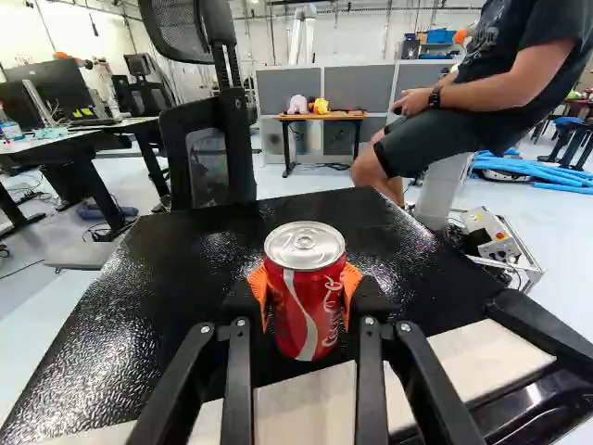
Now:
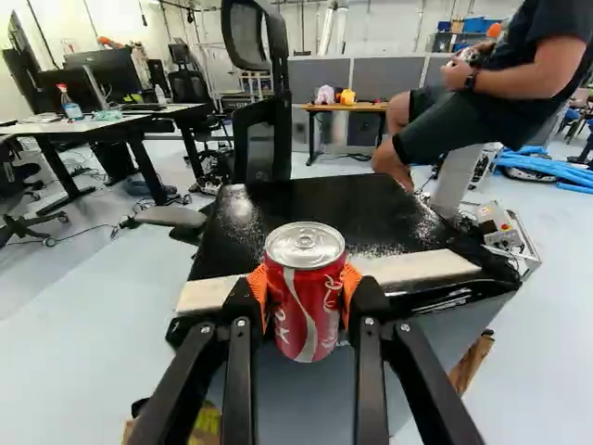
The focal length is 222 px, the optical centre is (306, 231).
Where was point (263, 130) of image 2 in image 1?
[210, 139]
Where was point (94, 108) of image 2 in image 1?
[37, 125]
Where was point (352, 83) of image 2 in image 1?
[324, 92]
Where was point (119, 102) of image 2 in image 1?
[71, 118]
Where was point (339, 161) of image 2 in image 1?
[317, 172]
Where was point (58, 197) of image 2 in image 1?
[2, 228]
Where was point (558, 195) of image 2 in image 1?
[535, 194]
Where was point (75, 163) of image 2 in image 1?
[26, 188]
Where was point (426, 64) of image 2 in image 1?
[397, 71]
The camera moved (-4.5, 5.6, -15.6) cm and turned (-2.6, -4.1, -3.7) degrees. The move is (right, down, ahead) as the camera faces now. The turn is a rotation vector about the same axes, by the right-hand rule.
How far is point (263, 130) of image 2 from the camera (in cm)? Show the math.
In image 1: (210, 139)
Lens distortion: small
Corrected for the turn = (210, 139) rotated by (2.6, 4.1, 3.7) degrees = (233, 124)
Parallax in x = 233 − 263 = -30 px
Pixels from centre = 233 − 306 = -73 px
Depth = (focal length × move right − pixels from centre × move ahead) / parallax = (222 × (-4.5) − (-73) × (-15.6)) / (-30) = (-999 − 1138.8) / (-30) = -2137.8 / (-30) = 71.3 cm
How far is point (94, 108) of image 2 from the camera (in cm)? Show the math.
In image 1: (37, 125)
Lens distortion: too large to triangulate
Estimated depth ≈ 163.6 cm
